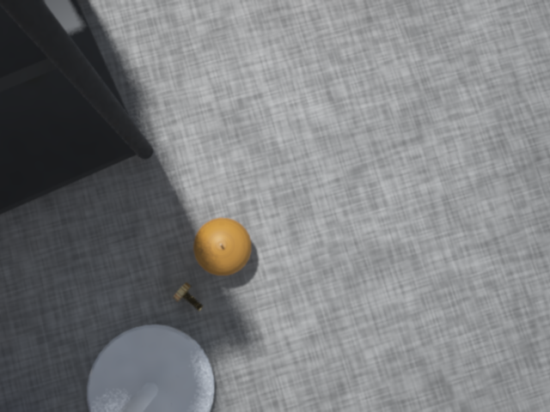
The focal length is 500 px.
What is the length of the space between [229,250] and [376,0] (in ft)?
1.243

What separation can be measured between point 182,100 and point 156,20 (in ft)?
0.366

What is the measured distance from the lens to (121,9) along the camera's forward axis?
636mm

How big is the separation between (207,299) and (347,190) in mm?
213

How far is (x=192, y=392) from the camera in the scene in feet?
1.841

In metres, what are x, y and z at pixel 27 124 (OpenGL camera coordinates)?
(-0.293, 0.097, -0.592)

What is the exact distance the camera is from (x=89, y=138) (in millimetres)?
594

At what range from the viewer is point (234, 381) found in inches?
22.77

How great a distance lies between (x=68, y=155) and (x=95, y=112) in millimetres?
60

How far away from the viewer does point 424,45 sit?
64.9 centimetres

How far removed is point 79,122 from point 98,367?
285mm

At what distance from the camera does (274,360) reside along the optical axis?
0.584m

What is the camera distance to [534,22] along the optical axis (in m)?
0.660

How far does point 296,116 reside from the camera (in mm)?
627

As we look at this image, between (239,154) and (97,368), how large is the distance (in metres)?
0.295

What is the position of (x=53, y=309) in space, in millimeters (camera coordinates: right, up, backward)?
(-256, -120, -580)

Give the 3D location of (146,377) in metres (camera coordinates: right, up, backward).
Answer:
(-0.143, -0.191, -0.561)

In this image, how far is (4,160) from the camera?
585 mm
